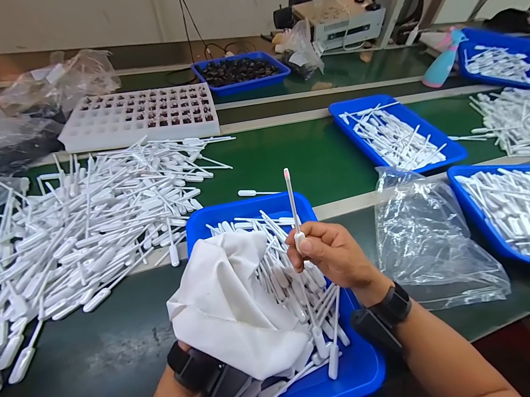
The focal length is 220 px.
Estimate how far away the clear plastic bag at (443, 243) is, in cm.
47.6
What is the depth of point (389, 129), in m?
0.688
